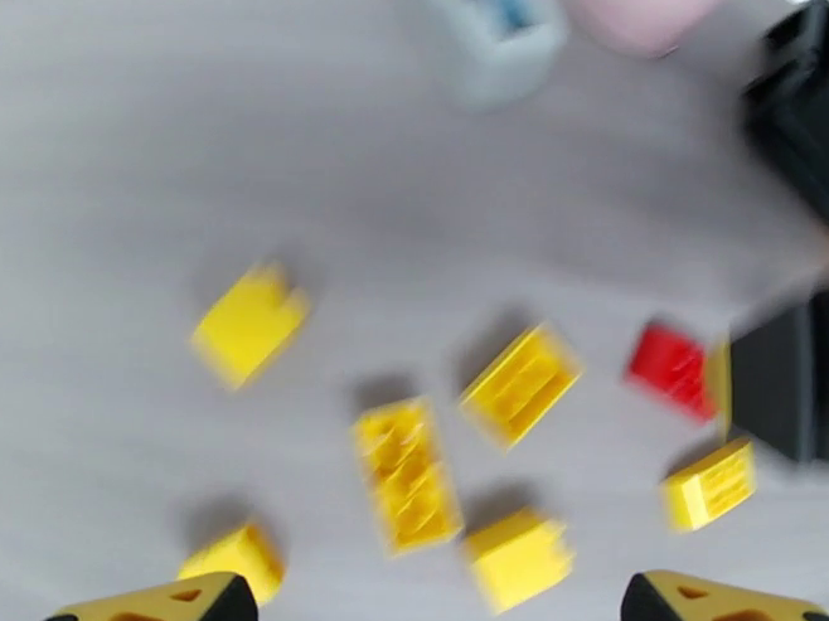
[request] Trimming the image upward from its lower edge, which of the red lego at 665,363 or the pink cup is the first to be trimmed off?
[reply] the red lego
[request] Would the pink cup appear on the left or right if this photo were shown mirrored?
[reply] left
